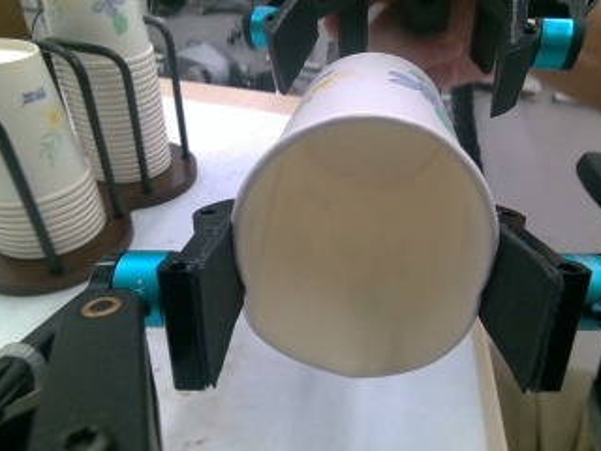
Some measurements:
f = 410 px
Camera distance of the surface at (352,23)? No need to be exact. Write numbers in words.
One hundred eighty-nine millimetres.
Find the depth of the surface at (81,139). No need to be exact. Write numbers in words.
Three hundred thirty-five millimetres.
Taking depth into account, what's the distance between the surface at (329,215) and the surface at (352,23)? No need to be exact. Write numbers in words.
One hundred thirty-six millimetres.
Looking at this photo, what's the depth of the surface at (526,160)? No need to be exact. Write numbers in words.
One thousand eight hundred twenty-five millimetres.
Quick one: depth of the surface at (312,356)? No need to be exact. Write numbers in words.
One hundred millimetres.
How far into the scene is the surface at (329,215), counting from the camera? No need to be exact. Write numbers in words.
Ninety-one millimetres.
